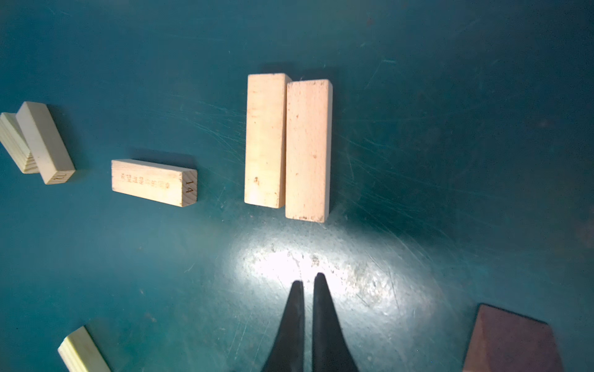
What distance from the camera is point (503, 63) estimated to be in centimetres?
9.9

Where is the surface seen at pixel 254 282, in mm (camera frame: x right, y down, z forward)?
(-33, 77, 154)

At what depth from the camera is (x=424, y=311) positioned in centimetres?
11.9

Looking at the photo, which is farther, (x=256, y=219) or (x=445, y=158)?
(x=256, y=219)

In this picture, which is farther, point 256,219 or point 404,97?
point 256,219

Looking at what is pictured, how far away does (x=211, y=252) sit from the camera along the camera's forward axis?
0.540 ft

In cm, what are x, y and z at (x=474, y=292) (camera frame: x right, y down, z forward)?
(9.4, 6.1, 11.1)

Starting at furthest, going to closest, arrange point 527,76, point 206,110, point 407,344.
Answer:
point 206,110, point 407,344, point 527,76

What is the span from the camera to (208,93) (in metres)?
0.152

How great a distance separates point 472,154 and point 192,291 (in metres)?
0.216

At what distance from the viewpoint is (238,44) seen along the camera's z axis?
0.141 meters

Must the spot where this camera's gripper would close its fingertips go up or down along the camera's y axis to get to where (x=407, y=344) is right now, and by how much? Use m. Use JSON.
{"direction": "down", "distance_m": 0.046}

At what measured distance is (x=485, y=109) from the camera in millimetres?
102

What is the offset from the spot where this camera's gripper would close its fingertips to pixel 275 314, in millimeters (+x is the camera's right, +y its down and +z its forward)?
(-16, 47, 57)

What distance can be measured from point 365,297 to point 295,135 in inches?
4.06

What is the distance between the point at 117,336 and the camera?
212 millimetres

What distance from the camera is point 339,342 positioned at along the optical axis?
2.40 inches

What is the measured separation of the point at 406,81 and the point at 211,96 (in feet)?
0.419

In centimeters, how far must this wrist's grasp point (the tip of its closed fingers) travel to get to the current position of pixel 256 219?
6.5

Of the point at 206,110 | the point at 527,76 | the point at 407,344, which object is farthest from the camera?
the point at 206,110

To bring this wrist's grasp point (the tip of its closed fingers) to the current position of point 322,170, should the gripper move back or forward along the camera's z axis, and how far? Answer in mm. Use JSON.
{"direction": "forward", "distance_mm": 22}

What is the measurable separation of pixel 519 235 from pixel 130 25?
0.959ft

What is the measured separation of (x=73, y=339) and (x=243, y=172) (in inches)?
10.43

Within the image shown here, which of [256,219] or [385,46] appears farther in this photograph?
[256,219]

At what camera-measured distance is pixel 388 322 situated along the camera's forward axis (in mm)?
126

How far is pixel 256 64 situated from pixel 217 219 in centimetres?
10.9

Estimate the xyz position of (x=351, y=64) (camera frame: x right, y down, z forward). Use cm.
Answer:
(3.1, -5.8, 12.0)
